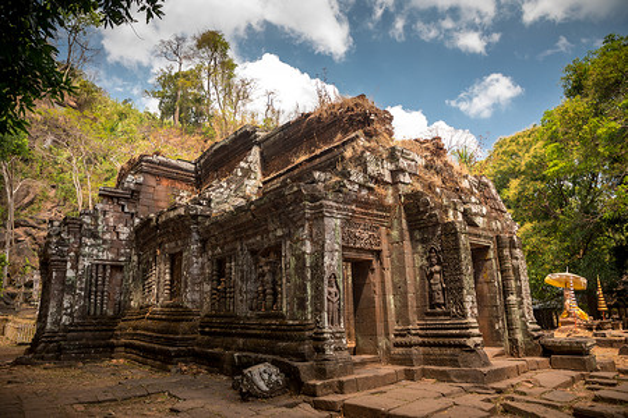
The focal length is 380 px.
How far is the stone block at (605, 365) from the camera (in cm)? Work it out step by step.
Opposite edges: (596, 365), (616, 365)
Actual size ≈ 34.1 cm
Apparent size = 616 - 596 = 20 px
Depth = focal length * actual size / apparent size = 380 * 34.1 / 20 = 647.9 cm
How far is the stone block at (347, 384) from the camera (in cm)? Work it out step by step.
Opposite edges: (337, 386), (357, 386)
Actual size ≈ 26.6 cm
Apparent size = 357 - 337 = 20 px
Depth = focal length * actual size / apparent size = 380 * 26.6 / 20 = 505.4 cm
